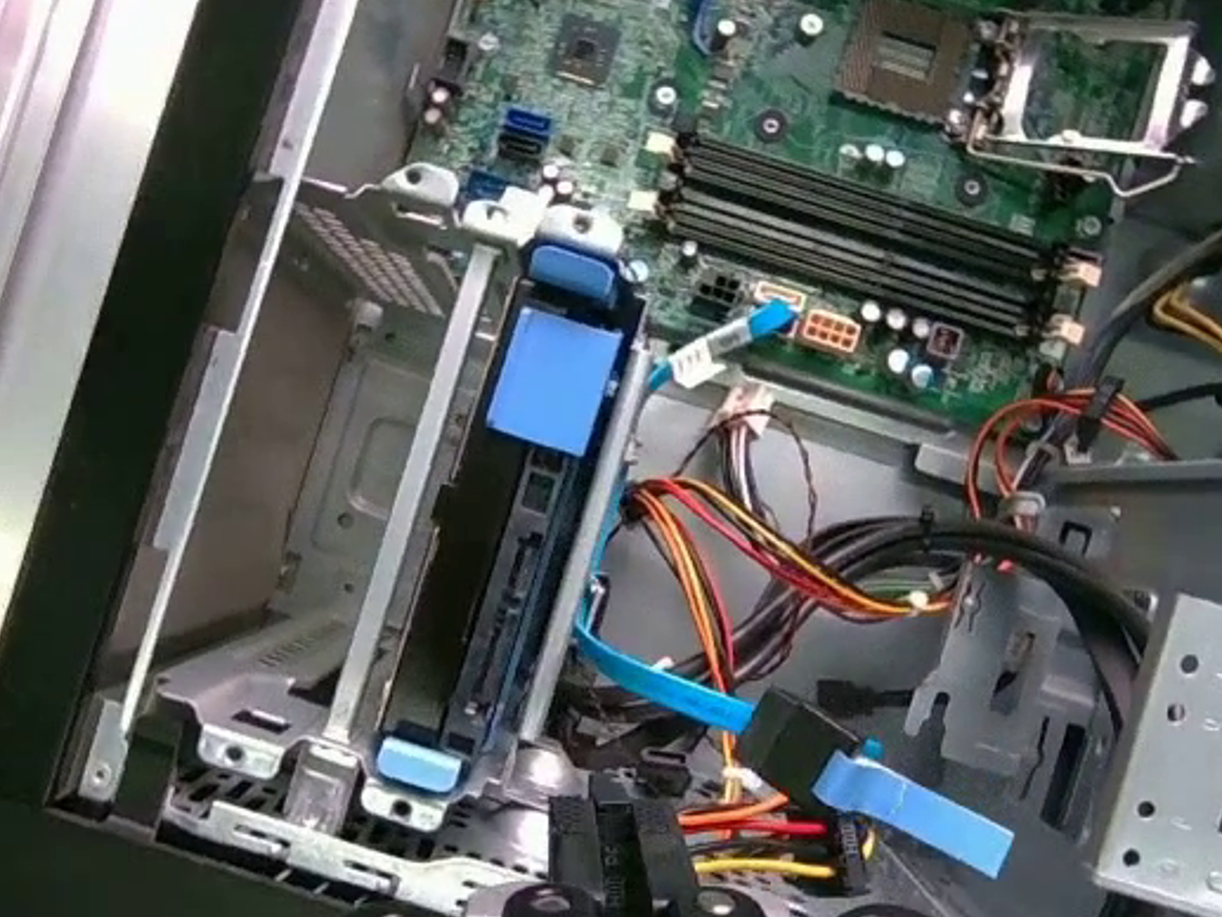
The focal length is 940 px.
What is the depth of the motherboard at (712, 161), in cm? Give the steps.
Physical size ≈ 24.1 cm
Edges: (433, 161), (1123, 161)
Size in pixels = 1123 - 433 = 690 px
Distance = focal length * physical size / size in pixels = 940 * 24.1 / 690 = 32.8 cm
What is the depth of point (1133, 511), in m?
0.267
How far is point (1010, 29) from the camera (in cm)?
33.0
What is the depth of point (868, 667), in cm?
34.6
